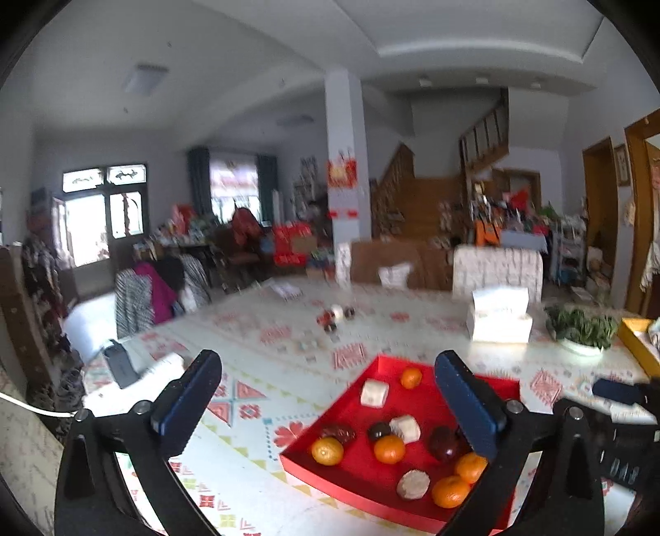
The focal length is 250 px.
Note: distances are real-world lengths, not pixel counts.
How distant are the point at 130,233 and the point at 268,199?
400.7 cm

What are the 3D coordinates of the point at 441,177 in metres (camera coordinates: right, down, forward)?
(2.028, -1.791, 3.968)

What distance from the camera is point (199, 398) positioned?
0.262 ft

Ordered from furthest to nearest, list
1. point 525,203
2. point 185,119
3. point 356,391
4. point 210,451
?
1. point 185,119
2. point 525,203
3. point 356,391
4. point 210,451

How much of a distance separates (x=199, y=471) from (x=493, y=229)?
9.639ft

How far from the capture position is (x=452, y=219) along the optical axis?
3.26 m

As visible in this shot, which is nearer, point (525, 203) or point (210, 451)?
point (210, 451)

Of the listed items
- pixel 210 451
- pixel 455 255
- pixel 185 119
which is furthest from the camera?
pixel 185 119

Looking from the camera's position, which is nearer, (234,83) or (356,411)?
(356,411)

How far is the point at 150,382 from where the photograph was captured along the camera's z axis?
32.5 cm

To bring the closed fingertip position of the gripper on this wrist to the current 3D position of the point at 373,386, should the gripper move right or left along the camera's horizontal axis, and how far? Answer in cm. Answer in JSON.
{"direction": "right", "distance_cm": 5.9}

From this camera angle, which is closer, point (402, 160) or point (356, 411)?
point (356, 411)

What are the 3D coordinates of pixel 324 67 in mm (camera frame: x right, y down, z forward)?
(-49, -2462, 2216)

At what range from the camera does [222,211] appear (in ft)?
18.86

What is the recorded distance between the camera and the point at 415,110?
4237mm

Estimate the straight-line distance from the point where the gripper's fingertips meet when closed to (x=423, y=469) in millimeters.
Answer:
209

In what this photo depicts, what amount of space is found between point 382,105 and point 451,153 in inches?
66.57

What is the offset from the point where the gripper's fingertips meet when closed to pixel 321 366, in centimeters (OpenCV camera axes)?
(-1.1, 12.0, 29.4)

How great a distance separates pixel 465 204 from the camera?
272.5cm

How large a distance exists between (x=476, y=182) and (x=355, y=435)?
319.2 centimetres

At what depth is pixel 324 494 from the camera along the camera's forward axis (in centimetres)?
18.4

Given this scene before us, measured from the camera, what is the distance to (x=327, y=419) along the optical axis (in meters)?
0.28

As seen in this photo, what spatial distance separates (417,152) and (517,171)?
2.07 m

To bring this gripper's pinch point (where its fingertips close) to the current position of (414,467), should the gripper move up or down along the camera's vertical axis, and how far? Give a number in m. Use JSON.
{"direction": "down", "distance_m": 0.168}

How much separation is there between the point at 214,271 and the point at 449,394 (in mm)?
3871

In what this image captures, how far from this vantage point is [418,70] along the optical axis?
2.11 m

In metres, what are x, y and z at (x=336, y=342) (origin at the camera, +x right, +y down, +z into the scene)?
(0.016, 0.131, 0.508)
